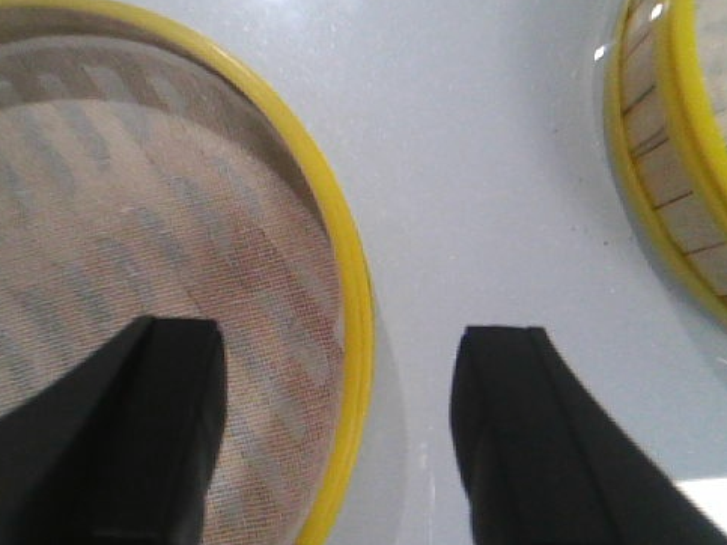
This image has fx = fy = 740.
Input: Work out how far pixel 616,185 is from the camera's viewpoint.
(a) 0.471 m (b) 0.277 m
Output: (b) 0.277 m
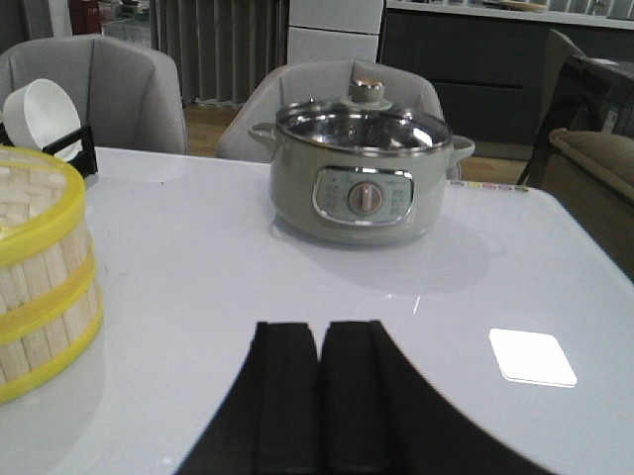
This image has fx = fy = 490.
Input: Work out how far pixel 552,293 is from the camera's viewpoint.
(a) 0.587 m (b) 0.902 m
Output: (a) 0.587 m
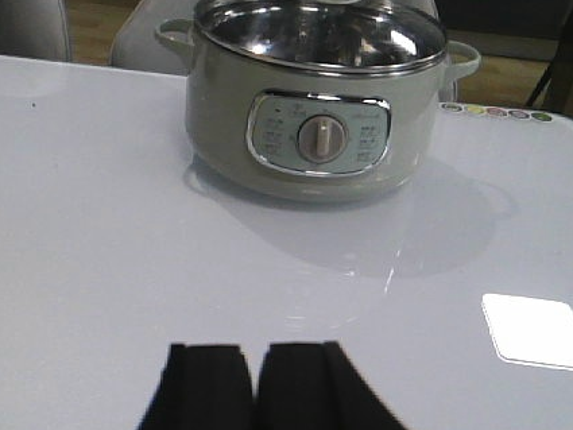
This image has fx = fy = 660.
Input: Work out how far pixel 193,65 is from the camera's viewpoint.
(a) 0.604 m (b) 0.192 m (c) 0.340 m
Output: (a) 0.604 m
